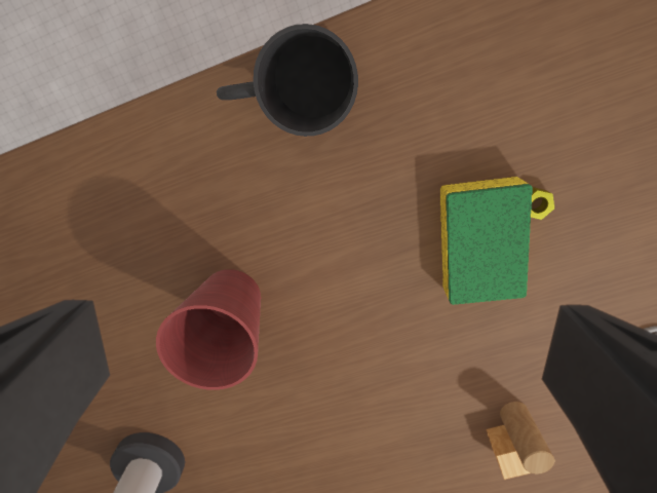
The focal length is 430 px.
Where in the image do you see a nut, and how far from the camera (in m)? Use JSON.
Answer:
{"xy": [545, 203], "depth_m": 0.412}

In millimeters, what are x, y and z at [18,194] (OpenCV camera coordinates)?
(-307, -51, 430)

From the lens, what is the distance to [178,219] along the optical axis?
436 millimetres

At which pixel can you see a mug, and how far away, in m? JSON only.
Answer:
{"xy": [302, 80], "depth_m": 0.378}

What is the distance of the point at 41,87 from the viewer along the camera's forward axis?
4.039ft

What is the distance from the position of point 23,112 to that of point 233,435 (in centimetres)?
121.9

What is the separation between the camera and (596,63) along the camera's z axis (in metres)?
0.371

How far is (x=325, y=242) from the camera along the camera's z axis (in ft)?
1.450

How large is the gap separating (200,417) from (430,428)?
0.285 metres

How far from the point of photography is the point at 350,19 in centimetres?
36.3

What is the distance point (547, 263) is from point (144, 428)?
514mm

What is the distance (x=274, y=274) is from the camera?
458 mm

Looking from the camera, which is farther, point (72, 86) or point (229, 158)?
point (72, 86)

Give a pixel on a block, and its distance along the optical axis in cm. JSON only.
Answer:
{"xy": [505, 452], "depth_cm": 49.7}

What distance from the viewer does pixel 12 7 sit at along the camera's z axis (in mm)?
1154

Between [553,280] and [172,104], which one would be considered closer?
[172,104]

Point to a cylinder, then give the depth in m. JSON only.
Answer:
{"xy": [527, 438], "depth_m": 0.466}

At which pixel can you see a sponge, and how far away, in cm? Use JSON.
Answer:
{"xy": [486, 239], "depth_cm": 40.2}

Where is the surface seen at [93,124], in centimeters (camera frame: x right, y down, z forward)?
(-21.7, -11.3, 40.2)

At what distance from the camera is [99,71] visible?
1.210 m

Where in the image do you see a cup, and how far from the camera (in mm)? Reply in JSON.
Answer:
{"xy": [214, 335], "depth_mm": 450}

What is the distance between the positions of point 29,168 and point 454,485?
0.618 metres

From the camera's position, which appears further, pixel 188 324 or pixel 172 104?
pixel 188 324
